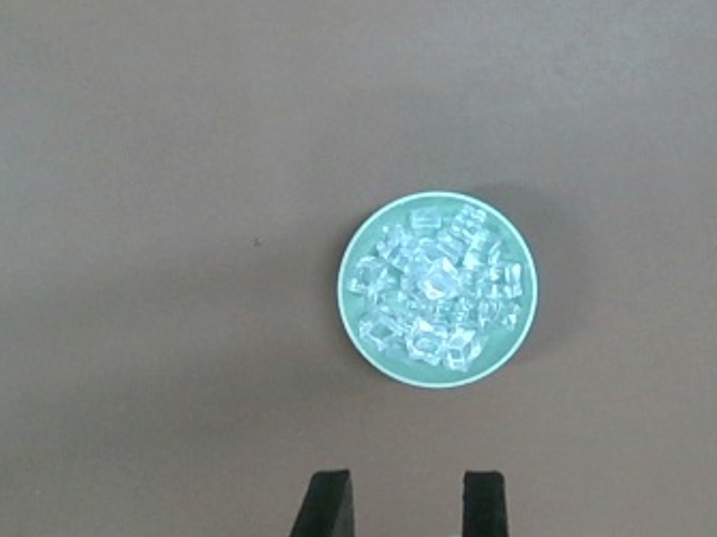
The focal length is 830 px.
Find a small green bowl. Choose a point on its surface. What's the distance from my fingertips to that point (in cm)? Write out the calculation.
Where the fingertips would meet: at (406, 516), depth: about 16.4 cm
Small green bowl: at (501, 345), depth: about 56.8 cm
Forward = object depth - fingertip depth = 56.8 - 16.4 = 40.4 cm
Right of the fingertips: about 3.9 cm
Down from the fingertips: about 3.0 cm
Distance = sqrt(forward^2 + right^2 + down^2) = sqrt(40.4^2 + 3.9^2 + 3.0^2) = 40.7 cm
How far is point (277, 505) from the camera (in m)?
0.626
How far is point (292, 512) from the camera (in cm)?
62.7
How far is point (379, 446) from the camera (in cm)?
62.2
